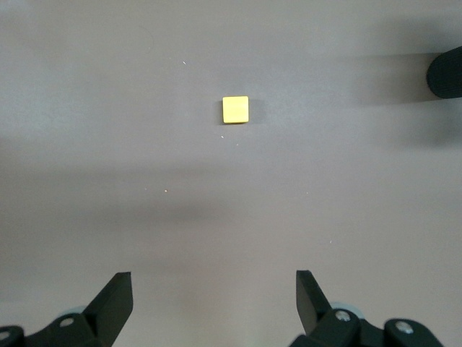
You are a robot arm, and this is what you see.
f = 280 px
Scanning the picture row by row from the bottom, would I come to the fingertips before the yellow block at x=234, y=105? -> Yes.
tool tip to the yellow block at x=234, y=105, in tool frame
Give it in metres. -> To get to the yellow block at x=234, y=105: 0.019 meters to the right, 0.150 meters up and 0.403 meters forward.
